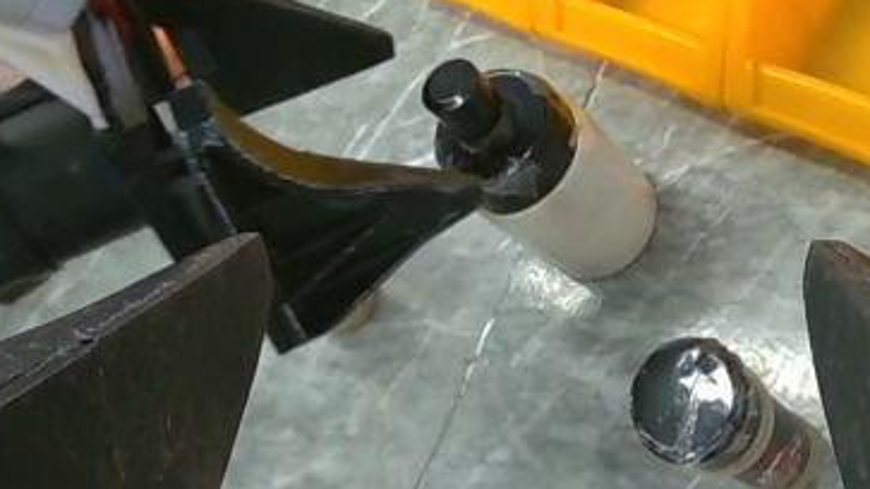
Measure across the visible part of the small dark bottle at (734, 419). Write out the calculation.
Actual size ≈ 3.7 cm
Endpoints: (690, 467), (764, 388)
Size in the image = √((764 − 690)² + (467 − 388)²) = 108 px
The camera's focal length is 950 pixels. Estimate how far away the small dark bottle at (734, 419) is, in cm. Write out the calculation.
Depth = focal length × actual size / size in the image = 950 × 3.7 / 108 = 32.5 cm
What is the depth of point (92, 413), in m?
0.10
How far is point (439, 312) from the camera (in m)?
0.49
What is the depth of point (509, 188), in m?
0.38
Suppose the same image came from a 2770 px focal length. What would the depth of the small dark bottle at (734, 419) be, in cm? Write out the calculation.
Depth = focal length × actual size / size in the image = 2770 × 3.7 / 108 = 94.9 cm
